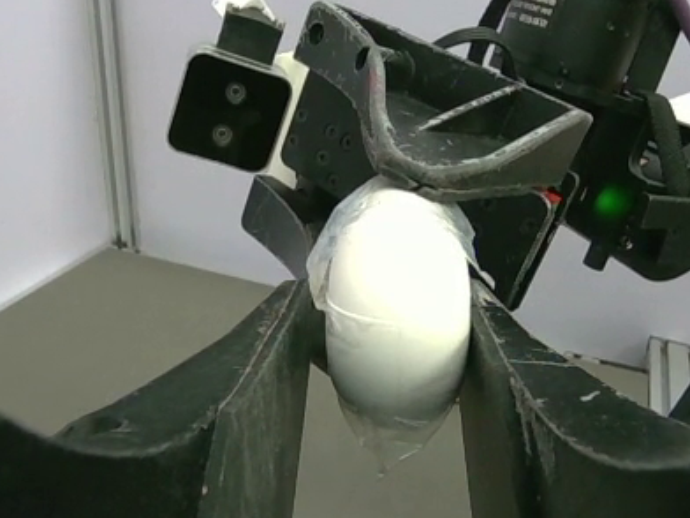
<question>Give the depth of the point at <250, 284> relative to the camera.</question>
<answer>approximately 35.0 inches</answer>
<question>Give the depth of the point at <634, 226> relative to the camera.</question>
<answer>approximately 11.5 inches</answer>
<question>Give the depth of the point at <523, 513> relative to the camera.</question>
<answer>approximately 3.0 inches</answer>
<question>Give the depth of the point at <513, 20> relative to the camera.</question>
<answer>approximately 10.8 inches</answer>
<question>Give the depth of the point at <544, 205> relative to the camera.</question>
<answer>approximately 7.8 inches</answer>
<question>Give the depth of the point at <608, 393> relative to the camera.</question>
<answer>approximately 3.5 inches</answer>
